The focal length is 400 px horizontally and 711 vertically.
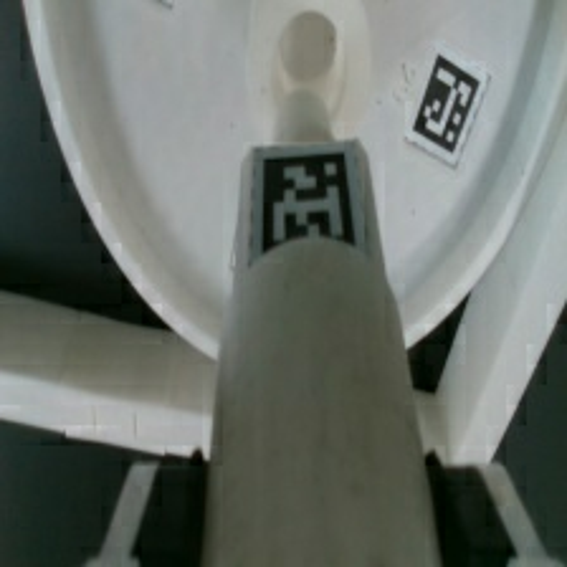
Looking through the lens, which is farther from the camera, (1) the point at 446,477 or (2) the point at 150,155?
(2) the point at 150,155

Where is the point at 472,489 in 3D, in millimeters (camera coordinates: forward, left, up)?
(77, -35, -23)

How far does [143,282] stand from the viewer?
187 millimetres

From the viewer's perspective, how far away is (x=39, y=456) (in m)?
0.256

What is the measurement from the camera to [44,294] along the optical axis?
8.20 inches

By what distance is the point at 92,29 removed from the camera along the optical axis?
15.7cm

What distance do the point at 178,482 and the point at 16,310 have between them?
173 mm

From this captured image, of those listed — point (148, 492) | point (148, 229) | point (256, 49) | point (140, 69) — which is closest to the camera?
point (148, 492)

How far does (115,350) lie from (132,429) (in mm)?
25

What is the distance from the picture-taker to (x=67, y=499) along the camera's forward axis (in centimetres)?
27.2

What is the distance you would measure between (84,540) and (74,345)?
128 millimetres

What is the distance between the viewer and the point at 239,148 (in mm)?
176

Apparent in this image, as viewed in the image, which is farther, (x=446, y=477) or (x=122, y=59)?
(x=122, y=59)

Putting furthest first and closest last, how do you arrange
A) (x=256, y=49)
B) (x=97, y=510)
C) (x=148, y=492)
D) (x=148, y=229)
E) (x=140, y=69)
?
(x=97, y=510) > (x=148, y=229) > (x=140, y=69) > (x=256, y=49) > (x=148, y=492)

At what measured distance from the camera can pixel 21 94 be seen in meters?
0.170

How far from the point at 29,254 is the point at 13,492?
0.410ft

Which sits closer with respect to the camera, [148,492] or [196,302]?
[148,492]

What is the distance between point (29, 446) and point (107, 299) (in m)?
0.098

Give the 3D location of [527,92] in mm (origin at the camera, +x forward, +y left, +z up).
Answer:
(161, -97, 42)

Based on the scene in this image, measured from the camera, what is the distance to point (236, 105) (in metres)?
0.169

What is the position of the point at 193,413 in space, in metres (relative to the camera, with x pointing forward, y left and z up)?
(0.203, 0.048, -0.038)

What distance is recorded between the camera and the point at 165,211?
0.187 metres

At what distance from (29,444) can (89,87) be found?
15.8 cm
